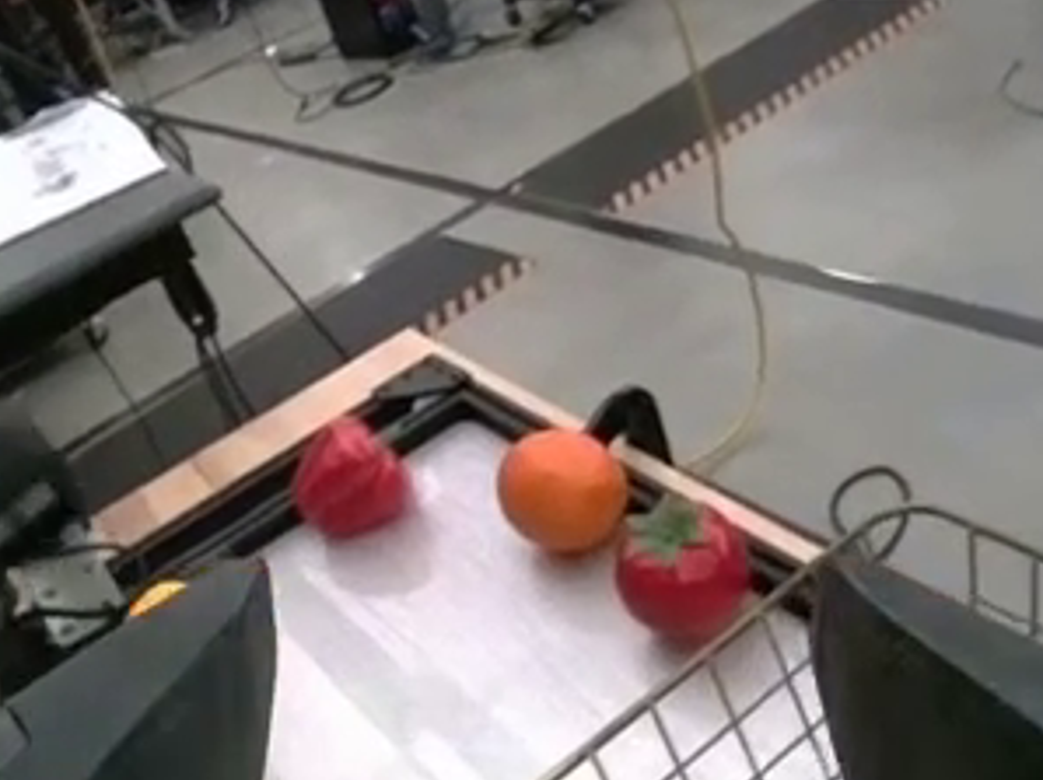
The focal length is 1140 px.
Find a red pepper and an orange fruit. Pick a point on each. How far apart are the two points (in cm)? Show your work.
Red pepper: at (684, 554), depth ≈ 58.2 cm
Orange fruit: at (558, 484), depth ≈ 67.1 cm
Gap across the image ≈ 6.3 cm
Depth gap = 67.1 − 58.2 = 8.9 cm
Total distance = √(gap across the image² + depth gap²) = √(6.3² + 8.9²) = 10.9 cm
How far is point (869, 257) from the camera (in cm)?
273.6
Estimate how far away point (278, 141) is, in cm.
505.2
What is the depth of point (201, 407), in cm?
285.9
